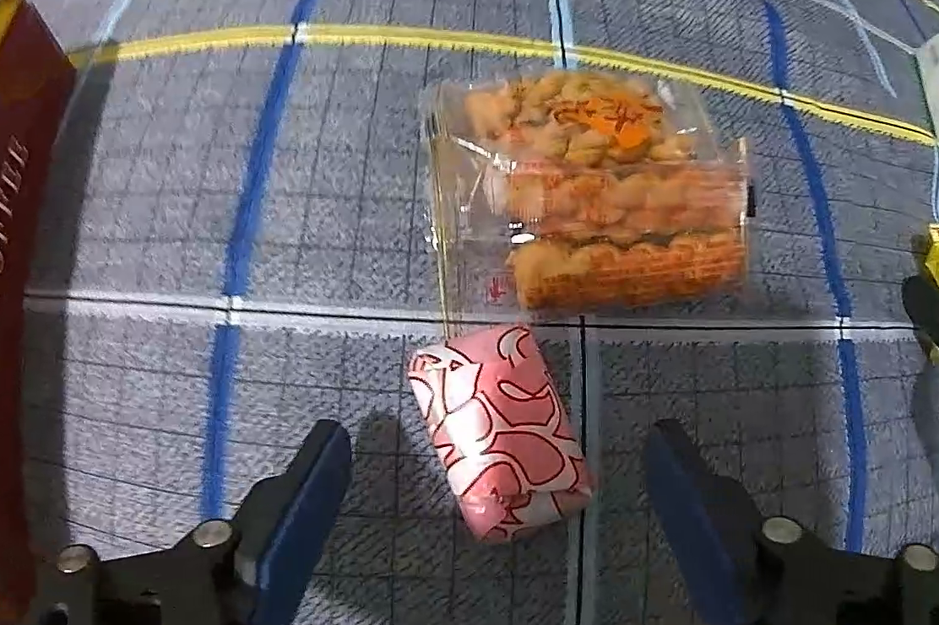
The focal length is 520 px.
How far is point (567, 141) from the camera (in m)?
0.145
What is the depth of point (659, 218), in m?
0.140
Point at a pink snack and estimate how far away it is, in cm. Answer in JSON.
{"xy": [509, 452], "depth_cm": 11.5}
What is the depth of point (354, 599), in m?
0.118
